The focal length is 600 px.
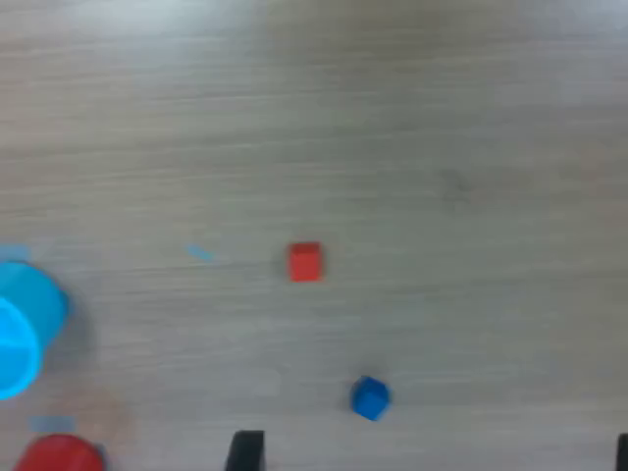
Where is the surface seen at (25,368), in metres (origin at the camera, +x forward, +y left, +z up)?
(0.489, 0.232, -0.106)

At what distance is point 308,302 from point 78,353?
215 mm

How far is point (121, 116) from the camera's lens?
0.47 m

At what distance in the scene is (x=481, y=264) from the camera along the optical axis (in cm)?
52.0

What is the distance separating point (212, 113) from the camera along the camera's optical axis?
0.47 m

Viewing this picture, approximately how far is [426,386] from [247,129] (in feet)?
0.95

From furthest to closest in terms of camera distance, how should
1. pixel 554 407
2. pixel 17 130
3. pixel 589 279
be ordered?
pixel 554 407
pixel 589 279
pixel 17 130

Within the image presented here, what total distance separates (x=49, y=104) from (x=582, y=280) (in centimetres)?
46.2

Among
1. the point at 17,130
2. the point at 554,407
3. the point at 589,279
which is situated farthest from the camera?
the point at 554,407

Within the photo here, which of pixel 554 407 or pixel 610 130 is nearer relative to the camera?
pixel 610 130

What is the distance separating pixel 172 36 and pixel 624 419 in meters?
0.54

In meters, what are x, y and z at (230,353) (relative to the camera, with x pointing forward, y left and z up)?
(0.551, 0.076, -0.107)

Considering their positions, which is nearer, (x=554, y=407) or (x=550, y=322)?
(x=550, y=322)

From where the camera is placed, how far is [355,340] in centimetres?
54.8

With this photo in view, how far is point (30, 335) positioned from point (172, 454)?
0.21 meters

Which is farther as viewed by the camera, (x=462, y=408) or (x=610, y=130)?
(x=462, y=408)

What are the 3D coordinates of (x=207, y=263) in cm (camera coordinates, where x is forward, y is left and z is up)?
(51.8, 9.1, -2.3)

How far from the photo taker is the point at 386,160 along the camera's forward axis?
48.5cm

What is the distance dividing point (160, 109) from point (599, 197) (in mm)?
361

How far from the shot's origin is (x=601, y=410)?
0.58 m

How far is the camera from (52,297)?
1.680 ft

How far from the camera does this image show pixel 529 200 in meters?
0.50

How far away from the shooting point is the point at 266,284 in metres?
0.53
